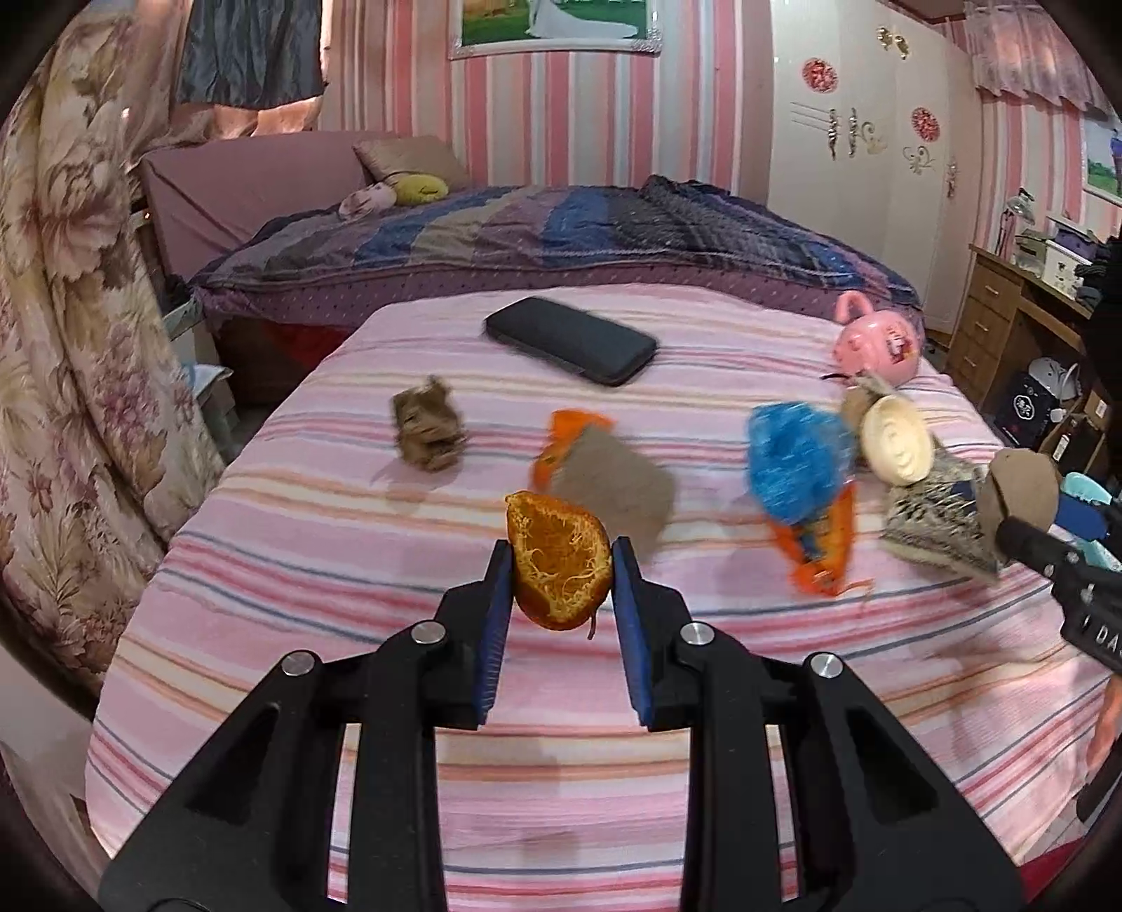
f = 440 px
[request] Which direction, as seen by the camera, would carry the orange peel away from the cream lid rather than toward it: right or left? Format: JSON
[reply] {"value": "left"}
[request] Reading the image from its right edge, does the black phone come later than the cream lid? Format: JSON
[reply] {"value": "yes"}
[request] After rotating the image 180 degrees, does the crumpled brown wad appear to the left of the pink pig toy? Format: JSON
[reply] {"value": "no"}
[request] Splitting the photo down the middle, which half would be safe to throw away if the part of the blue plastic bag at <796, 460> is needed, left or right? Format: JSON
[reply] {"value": "left"}
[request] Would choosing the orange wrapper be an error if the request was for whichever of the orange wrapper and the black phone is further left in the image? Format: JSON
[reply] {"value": "yes"}
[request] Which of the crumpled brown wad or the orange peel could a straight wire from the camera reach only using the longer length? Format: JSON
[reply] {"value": "the crumpled brown wad"}
